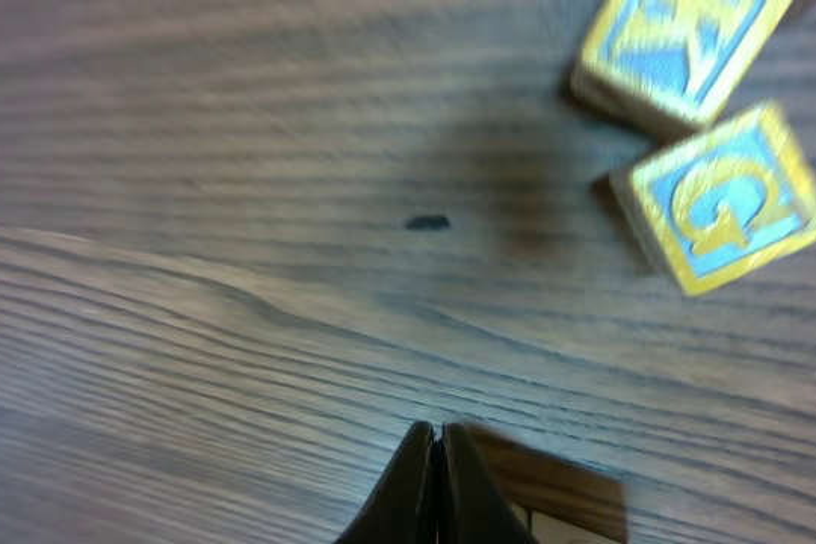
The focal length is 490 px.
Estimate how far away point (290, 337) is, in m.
0.158
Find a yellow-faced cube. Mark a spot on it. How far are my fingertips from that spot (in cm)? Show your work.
Where the fingertips would meet: pixel (434, 450), depth: about 9.5 cm
Yellow-faced cube: pixel (720, 198), depth: about 9.7 cm
Ahead = object depth - fingertip depth = 9.7 - 9.5 = 0.2 cm
Right of the fingertips: about 5.7 cm
Down from the fingertips: about -4.9 cm
Straight-line distance = sqrt(ahead^2 + right^2 + down^2) = sqrt(0.2^2 + 5.7^2 + (-4.9)^2) = 7.5 cm
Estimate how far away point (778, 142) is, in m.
0.093
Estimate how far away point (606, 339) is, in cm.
13.7
